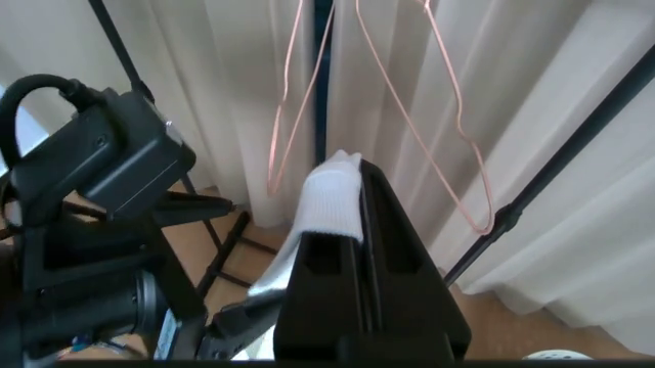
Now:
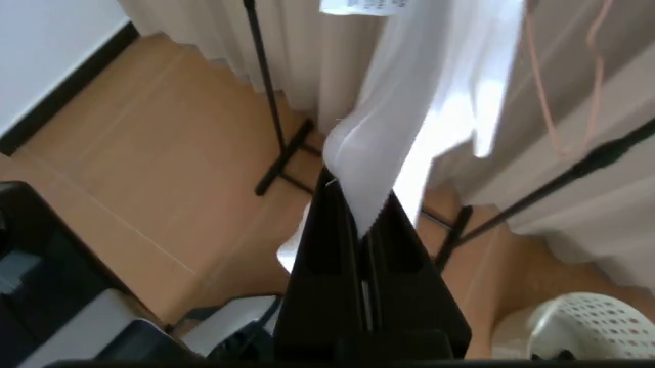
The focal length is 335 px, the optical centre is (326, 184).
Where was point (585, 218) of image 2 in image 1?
[522, 268]
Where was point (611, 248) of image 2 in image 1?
[553, 294]
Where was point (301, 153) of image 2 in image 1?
[239, 248]
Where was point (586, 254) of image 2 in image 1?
[536, 302]
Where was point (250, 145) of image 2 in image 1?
[184, 248]
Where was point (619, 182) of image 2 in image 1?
[536, 232]
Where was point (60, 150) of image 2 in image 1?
out of view
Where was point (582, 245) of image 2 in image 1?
[529, 295]
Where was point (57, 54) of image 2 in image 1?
out of view
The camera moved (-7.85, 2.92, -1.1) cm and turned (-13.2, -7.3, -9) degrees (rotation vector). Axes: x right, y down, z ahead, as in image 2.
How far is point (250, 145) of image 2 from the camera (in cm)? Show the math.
In image 1: (184, 248)
Lens distortion: small
With the camera's turn undone = (184, 248) rotated by (13.2, 7.3, 9) degrees = (231, 151)
Parallax in x = 231 - 250 = -19 px
Pixels from centre = 231 - 326 = -95 px
Depth = (focal length * move right - pixels from centre * move ahead) / parallax = (335 * (-7.85) - (-95) * (-1.1)) / (-19) = (-2629.75 - 104.5) / (-19) = -2734.25 / (-19) = 143.9 cm
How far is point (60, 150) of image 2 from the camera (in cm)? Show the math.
In image 1: out of view, so can't triangulate
Depth by eye ≈ 147.6 cm
